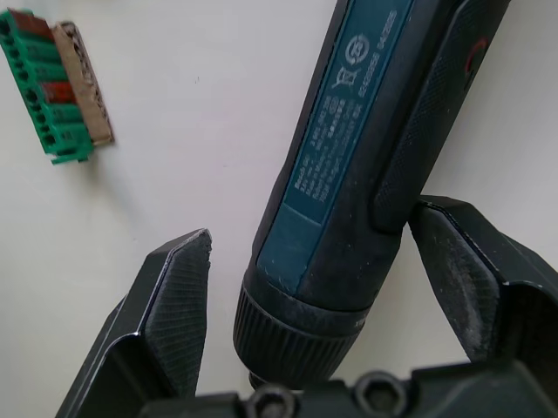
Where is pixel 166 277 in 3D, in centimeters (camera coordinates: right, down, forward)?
(-2.5, 1.5, 7.4)

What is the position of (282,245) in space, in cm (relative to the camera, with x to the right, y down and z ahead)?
(0.1, 1.0, 9.2)

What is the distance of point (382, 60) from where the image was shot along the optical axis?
74mm

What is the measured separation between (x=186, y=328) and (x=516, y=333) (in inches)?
2.69

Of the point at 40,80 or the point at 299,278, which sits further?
the point at 40,80

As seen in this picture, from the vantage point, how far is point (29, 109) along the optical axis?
118 millimetres

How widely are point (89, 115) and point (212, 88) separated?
0.050m

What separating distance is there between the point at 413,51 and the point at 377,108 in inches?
0.53

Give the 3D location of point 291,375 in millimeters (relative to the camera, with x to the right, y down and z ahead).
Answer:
(4, 49, 98)

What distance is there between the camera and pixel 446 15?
7.0cm

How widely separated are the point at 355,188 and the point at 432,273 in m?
0.033

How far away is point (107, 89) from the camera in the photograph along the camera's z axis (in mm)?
125

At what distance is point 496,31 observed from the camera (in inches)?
3.35

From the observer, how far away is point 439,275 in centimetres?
8.5

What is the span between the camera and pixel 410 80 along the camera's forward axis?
0.073 meters

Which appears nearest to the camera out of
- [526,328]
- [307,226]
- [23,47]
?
[526,328]

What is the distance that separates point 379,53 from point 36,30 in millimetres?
117

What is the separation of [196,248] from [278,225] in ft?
0.083

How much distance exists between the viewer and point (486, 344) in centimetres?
6.6

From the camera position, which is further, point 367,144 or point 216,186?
point 216,186

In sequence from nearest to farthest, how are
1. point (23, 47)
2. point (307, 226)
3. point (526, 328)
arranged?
point (526, 328) → point (307, 226) → point (23, 47)

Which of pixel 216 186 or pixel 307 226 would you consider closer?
pixel 307 226

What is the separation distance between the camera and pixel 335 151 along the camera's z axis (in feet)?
0.264
